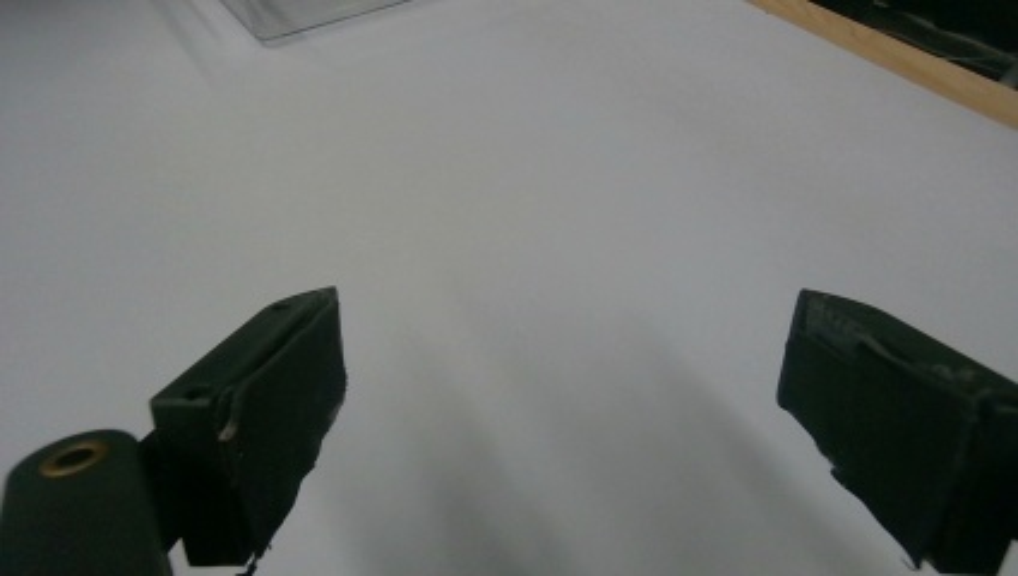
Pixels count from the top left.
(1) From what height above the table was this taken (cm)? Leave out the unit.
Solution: 16.5
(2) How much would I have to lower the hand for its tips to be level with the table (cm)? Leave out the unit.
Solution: 7.3
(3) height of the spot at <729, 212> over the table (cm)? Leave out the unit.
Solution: 0.0
